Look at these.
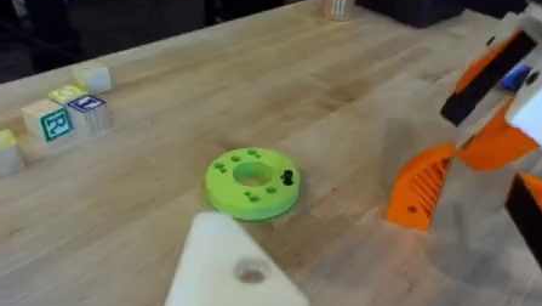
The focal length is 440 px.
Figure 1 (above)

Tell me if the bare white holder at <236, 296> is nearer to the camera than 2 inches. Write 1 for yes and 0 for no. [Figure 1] 0
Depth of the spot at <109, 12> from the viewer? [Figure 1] 110.7 inches
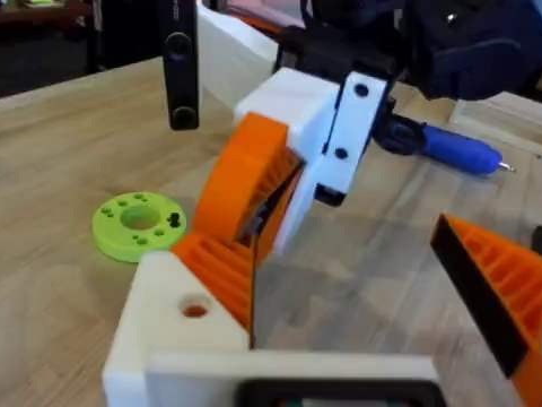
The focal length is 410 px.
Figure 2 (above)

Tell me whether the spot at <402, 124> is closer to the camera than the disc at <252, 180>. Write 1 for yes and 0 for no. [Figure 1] 0
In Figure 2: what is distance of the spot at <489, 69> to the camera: 10.4 inches
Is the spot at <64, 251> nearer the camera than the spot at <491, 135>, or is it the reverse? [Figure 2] the spot at <64, 251>
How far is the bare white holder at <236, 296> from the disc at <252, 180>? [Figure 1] 12.9 inches
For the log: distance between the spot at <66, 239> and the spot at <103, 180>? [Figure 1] 2.9 inches
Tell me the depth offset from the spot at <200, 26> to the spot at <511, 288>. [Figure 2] -6.0 inches
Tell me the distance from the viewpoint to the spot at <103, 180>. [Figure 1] 16.9 inches
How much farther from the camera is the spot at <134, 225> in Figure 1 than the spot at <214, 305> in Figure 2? 11.0 inches
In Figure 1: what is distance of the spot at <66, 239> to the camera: 14.6 inches
